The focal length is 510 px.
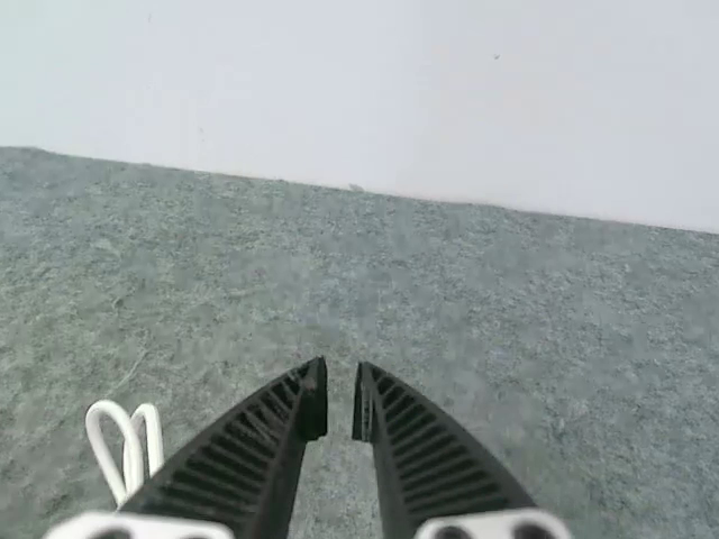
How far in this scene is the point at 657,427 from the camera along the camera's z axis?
30.2 cm

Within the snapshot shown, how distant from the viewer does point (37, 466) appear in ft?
0.873

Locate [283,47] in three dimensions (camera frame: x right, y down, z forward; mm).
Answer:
(-70, -182, 416)

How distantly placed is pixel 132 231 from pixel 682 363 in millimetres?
430

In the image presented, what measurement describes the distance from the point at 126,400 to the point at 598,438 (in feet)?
0.913

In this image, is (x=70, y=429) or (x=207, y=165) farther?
(x=207, y=165)

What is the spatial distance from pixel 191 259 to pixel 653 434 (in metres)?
0.345

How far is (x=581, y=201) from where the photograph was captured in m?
0.465

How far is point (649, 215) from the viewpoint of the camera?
0.463 m

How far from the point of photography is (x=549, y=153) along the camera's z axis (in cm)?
43.8

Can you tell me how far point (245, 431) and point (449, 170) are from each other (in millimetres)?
397

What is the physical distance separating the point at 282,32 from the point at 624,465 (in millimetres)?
387

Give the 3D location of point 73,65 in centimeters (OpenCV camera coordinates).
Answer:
(-26.1, -18.1, 44.8)

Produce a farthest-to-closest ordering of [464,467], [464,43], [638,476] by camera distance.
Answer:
[464,43] → [638,476] → [464,467]

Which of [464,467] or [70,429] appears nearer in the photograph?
[464,467]

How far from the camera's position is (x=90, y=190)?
47.1cm

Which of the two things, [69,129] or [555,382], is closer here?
[555,382]

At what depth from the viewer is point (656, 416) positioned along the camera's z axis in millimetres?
307

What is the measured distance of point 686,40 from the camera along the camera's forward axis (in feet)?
1.159

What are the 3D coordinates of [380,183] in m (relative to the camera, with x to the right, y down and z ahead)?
(0.011, -0.084, 0.491)

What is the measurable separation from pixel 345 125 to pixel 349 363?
0.229 metres

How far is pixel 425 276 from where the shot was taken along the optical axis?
0.389m

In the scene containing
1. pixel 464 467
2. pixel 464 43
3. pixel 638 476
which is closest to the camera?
pixel 464 467
